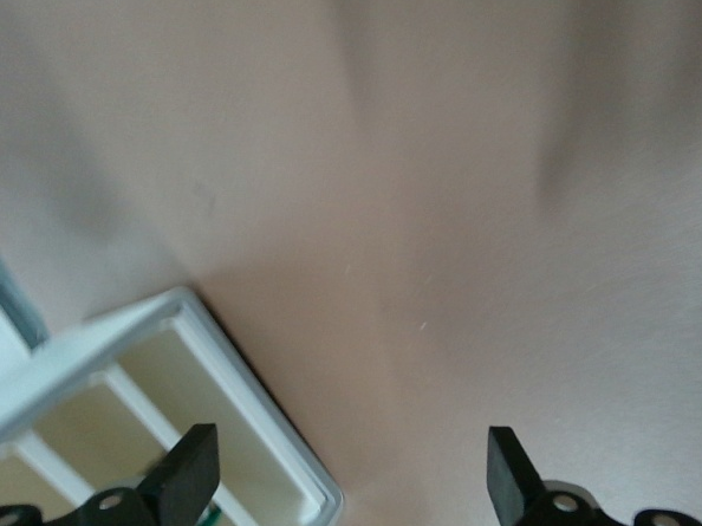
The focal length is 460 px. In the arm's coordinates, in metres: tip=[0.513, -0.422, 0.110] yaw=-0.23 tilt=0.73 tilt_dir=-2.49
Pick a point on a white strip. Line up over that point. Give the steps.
White strip: pixel (38, 455)
Going straight down, the gripper lands at: (470, 280)
Error right in the image ≈ -0.235 m
Error up in the image ≈ -0.128 m
Image right, in the arm's axes = (cos(yaw), sin(yaw)) = (cos(-0.23), sin(-0.23)) = (0.974, -0.228)
Image up, in the arm's axes = (-sin(yaw), cos(yaw)) = (0.228, 0.974)
Move = error right × image right + error up × image up = -0.235 × (0.974, -0.228) + (-0.128) × (0.228, 0.974) = (-0.258, -0.071) m
Goal = tip + move = (0.513, -0.422) + (-0.258, -0.071) = (0.255, -0.493) m
Length of the move = √((-0.258)² + (-0.071)²) = 0.268 m
Lined up before moving (within 0.02 m)? 0.268 ≥ 0.02, so no
